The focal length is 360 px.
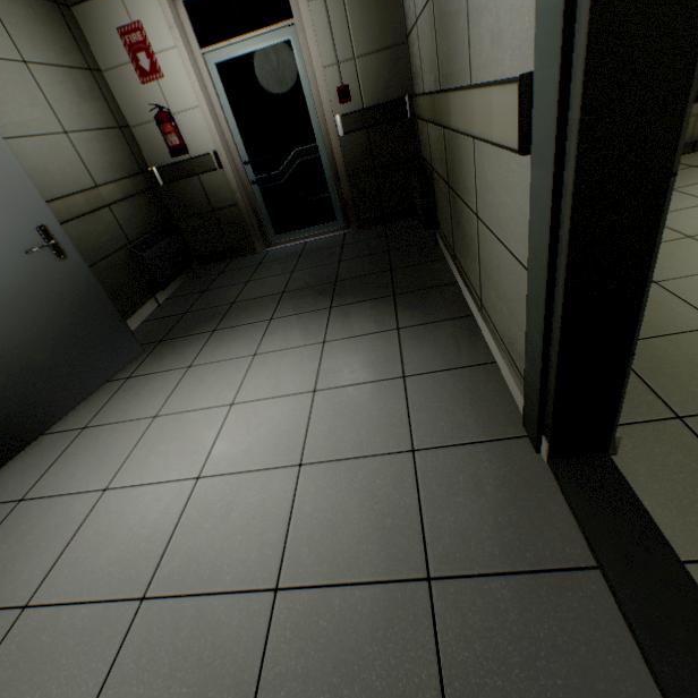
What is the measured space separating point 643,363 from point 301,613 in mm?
1718

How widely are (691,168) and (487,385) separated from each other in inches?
145

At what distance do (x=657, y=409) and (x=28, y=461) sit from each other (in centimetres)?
318

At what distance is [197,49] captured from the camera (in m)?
3.68

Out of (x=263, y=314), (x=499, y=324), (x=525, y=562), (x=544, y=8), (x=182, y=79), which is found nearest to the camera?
(x=544, y=8)

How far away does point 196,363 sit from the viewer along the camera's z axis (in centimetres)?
263

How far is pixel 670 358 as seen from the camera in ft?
5.22

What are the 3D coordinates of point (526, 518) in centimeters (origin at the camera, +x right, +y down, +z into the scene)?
(59, 56, 118)

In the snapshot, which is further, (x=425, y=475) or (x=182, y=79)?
(x=182, y=79)

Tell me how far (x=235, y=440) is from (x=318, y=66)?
3.69m

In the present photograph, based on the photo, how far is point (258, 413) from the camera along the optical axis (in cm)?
198

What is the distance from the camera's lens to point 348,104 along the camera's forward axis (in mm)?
3775

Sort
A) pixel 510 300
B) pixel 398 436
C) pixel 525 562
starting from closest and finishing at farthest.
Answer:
pixel 525 562, pixel 510 300, pixel 398 436

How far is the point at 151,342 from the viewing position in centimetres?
313

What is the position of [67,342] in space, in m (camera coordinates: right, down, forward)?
(-1.86, -0.04, 2.42)

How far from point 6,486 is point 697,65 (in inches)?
123

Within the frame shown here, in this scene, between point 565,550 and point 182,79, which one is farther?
point 182,79

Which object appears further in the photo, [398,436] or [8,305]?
[8,305]

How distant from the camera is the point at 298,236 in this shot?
4.71 m

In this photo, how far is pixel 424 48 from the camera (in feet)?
8.21

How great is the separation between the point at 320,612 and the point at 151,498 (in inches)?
39.1

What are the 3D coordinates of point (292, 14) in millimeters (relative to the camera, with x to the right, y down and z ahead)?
(-533, -3193, 3498)

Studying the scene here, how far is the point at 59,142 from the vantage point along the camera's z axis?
121 inches
